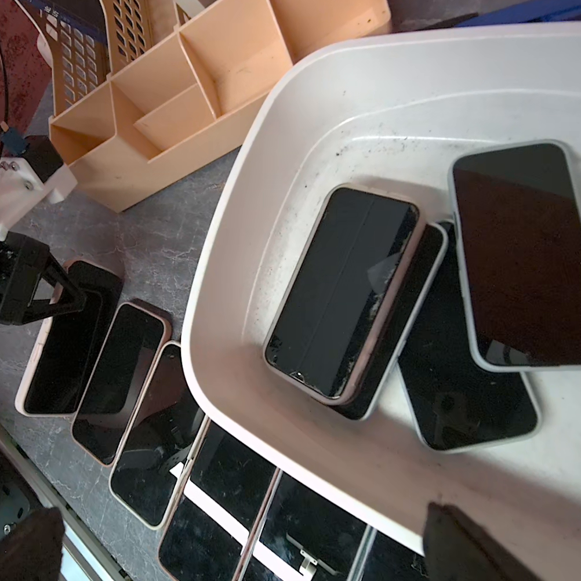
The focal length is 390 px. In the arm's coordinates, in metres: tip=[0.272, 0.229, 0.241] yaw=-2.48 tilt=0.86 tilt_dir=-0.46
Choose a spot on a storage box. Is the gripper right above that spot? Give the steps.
Storage box: pixel (240, 167)
Where the gripper would land: (369, 473)
Gap right in the image ≈ -0.072 m
Gap up in the image ≈ 0.210 m
Image right, in the arm's axes = (cos(yaw), sin(yaw)) = (cos(-2.48), sin(-2.48)) = (-0.789, -0.614)
Image up, in the arm's axes = (-sin(yaw), cos(yaw)) = (0.614, -0.789)
Move = gap right × image right + gap up × image up = -0.072 × (-0.789, -0.614) + 0.210 × (0.614, -0.789) = (0.186, -0.121) m
New position = tip + move = (0.272, 0.229) + (0.186, -0.121) = (0.458, 0.108) m
Distance to move = √(0.186² + (-0.121)²) = 0.222 m
Lined up (within 0.02 m)? 0.222 ≥ 0.02, so no
